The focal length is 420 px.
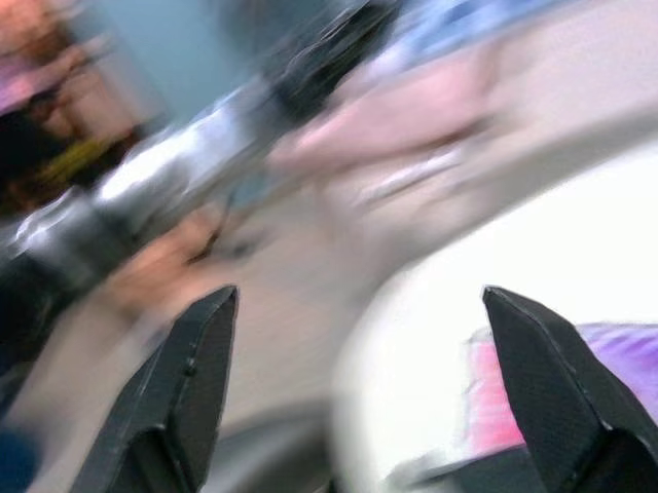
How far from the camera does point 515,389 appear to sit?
9.5cm

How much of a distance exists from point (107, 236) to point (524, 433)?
0.260m

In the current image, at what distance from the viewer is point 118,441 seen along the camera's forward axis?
0.062 m

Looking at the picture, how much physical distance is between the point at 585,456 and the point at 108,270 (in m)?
0.275

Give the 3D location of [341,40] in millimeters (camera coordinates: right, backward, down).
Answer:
(7, -275, -134)

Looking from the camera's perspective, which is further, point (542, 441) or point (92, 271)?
point (92, 271)

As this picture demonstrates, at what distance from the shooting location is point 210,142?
0.930ft

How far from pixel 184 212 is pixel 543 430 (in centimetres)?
26.2

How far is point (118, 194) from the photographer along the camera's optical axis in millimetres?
270

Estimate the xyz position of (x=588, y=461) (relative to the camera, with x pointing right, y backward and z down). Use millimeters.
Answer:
(43, -68, 36)

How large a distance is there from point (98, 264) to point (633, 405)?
28.0 cm

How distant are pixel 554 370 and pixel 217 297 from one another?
0.240 feet

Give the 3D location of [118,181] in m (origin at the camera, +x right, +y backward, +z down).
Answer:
(-0.140, -0.272, -0.040)

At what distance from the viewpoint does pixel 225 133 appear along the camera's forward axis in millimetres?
285

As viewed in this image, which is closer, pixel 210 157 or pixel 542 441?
pixel 542 441

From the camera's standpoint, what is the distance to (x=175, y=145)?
280mm

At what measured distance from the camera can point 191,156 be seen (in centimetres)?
28.1

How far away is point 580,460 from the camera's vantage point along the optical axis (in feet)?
0.229

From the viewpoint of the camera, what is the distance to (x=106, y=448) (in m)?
0.062
